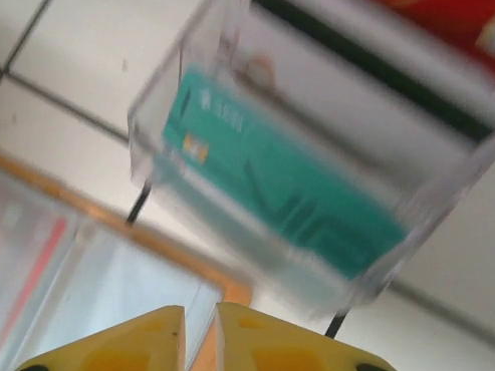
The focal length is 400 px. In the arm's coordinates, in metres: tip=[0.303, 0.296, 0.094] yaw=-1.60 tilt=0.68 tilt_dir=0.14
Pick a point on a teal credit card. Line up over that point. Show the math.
Teal credit card: pixel (238, 148)
Spot straight below the gripper: (225, 295)
Gap right in the picture ≈ 0.008 m
Gap up in the picture ≈ 0.054 m
Picture right, in the arm's axes = (cos(yaw), sin(yaw)) = (cos(-1.60), sin(-1.60)) = (-0.029, -1.000)
Picture up, in the arm's axes = (-sin(yaw), cos(yaw)) = (1.000, -0.029)
Move = gap right × picture right + gap up × picture up = 0.008 × (-0.029, -1.000) + 0.054 × (1.000, -0.029) = (0.054, -0.010) m
New position = tip + move = (0.303, 0.296) + (0.054, -0.010) = (0.357, 0.286) m
Length of the move = √(0.054² + (-0.010)²) = 0.055 m
Lined up to begin with (within 0.02 m)? 0.055 ≥ 0.02, so no
